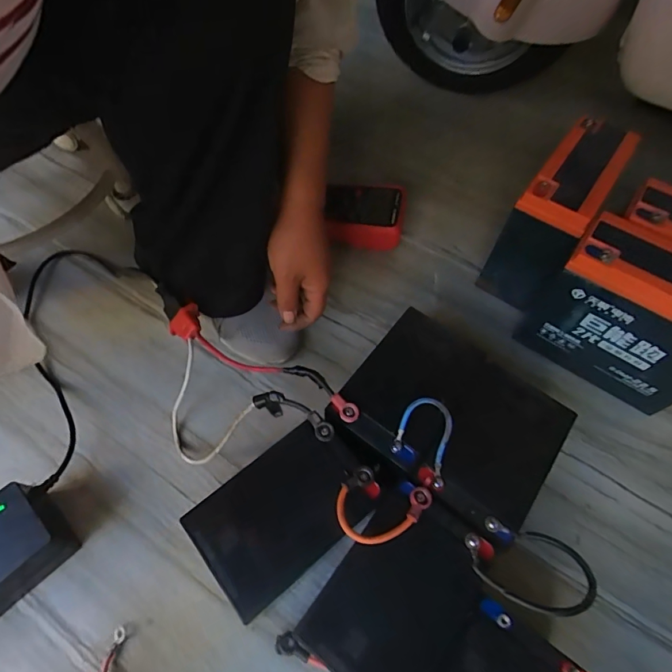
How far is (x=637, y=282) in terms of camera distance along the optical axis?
425 millimetres

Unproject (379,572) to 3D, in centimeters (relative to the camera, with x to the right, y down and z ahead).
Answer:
(3.5, 18.8, 35.1)

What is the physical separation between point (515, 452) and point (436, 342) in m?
0.129

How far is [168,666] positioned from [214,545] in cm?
14.1

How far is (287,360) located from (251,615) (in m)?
0.282

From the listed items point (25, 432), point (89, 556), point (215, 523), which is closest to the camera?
point (215, 523)

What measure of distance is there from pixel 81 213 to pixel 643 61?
720 mm

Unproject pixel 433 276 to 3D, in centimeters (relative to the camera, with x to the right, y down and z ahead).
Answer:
(14.0, -8.5, 63.2)

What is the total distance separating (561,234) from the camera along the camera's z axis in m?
0.454

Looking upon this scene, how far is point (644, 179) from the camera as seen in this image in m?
0.476

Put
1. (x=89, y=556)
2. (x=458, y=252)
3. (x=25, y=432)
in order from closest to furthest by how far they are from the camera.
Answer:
(x=89, y=556) → (x=25, y=432) → (x=458, y=252)

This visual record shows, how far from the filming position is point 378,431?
41.2cm

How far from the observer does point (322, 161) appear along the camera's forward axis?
409 mm

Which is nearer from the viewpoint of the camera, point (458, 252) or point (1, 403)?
point (1, 403)

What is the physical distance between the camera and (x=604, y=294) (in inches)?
17.63

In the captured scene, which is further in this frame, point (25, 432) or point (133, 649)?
point (25, 432)

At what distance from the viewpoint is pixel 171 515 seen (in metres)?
0.457

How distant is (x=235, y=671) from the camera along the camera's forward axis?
395 millimetres

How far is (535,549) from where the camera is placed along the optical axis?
45.8 centimetres

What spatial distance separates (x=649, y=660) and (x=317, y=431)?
381mm

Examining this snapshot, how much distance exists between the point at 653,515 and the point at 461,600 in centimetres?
28.7

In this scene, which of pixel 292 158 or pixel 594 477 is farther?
pixel 594 477

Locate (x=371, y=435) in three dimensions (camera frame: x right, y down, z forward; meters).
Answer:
(0.034, 0.093, 0.413)
